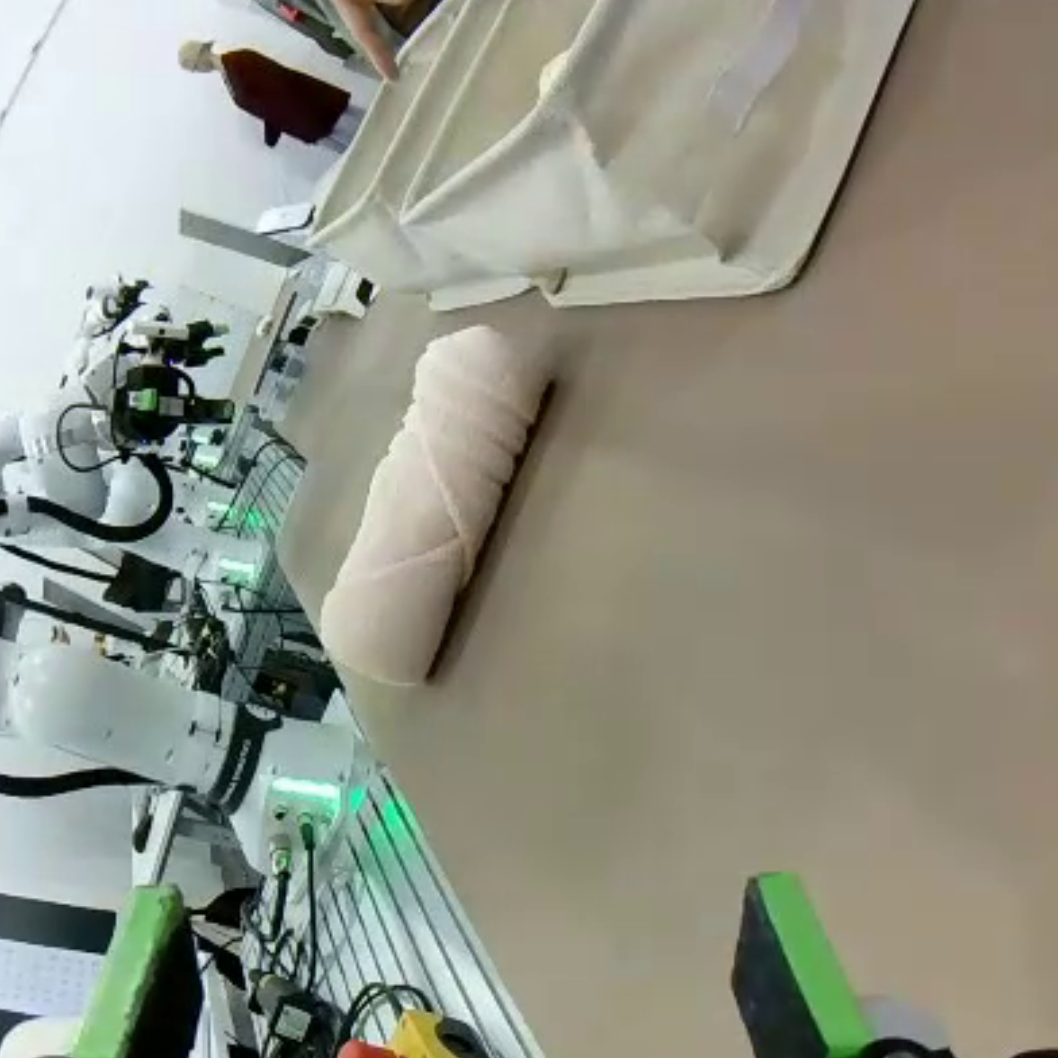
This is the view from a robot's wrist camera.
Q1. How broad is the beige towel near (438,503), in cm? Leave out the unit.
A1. 7.9

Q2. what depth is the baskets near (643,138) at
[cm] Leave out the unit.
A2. 34.0

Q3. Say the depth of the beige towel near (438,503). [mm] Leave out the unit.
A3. 555

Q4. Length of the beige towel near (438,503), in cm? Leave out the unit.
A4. 21.6

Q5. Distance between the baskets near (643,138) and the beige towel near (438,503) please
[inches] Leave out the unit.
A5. 10.2

